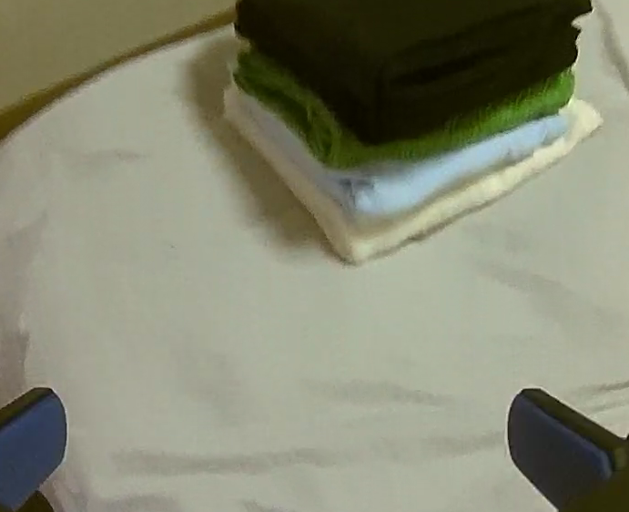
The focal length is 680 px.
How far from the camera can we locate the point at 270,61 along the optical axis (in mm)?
568

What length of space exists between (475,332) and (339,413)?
0.440 ft

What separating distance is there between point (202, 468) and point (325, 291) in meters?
0.176

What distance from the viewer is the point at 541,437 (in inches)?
4.81

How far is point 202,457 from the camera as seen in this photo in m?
0.480

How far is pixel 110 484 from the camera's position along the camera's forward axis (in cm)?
47.2

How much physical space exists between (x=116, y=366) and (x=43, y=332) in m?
0.081

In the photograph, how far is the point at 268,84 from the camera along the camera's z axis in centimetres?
58.1

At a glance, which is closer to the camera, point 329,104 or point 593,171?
point 329,104

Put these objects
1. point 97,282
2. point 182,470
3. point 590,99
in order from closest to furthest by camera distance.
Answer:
point 182,470, point 97,282, point 590,99

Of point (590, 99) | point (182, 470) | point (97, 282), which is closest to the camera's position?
point (182, 470)

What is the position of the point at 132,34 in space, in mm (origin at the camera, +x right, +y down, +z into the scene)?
(-458, -559, 1627)

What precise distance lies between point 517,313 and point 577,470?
18.56 inches

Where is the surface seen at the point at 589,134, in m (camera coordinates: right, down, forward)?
(0.287, -0.125, 0.667)

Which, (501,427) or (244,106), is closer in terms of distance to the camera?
(501,427)

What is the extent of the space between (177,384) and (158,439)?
1.83 inches

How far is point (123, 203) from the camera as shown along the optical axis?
0.617 meters

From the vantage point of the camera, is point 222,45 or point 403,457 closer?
point 403,457

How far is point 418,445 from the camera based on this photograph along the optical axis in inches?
19.21

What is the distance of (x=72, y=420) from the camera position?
0.499 metres

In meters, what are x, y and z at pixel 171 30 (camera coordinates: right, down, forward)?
(-0.369, -0.585, 1.688)

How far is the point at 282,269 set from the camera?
574 millimetres

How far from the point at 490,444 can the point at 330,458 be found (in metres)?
0.121
